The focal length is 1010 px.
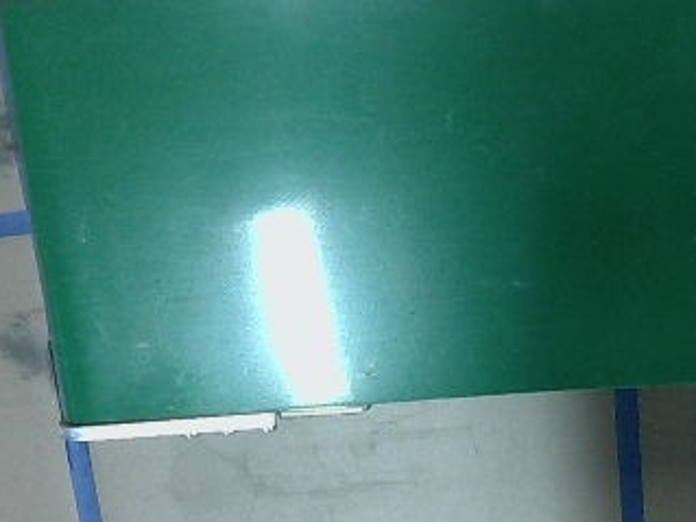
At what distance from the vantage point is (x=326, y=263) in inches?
14.28

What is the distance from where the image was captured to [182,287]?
37.2 cm

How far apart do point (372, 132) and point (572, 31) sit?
0.08 metres

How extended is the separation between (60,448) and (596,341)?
0.25 metres

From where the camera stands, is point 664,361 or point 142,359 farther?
point 142,359

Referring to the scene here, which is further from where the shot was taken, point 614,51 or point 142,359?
point 142,359

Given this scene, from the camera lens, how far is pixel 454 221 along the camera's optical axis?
1.159ft

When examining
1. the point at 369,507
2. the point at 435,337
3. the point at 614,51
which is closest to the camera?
the point at 614,51

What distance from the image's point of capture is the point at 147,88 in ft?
1.20

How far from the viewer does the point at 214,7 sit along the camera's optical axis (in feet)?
1.17

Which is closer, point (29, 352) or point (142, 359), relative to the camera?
point (142, 359)

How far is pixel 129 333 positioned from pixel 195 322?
24 mm

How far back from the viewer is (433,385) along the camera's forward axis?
1.182 feet

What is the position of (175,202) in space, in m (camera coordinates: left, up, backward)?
(0.060, 0.020, -0.369)

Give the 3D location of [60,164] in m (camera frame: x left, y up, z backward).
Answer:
(0.099, 0.033, -0.373)

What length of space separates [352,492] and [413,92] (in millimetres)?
186

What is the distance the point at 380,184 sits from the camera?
0.36 metres

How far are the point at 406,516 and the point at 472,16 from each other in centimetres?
21.9

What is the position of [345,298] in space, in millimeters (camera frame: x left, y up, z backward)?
(1, -13, -363)

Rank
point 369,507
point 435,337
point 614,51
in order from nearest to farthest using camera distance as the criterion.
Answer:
point 614,51
point 435,337
point 369,507

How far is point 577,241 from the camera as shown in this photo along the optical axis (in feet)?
1.14

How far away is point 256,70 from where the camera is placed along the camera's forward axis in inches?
14.09

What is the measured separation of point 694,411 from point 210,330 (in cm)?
20.4
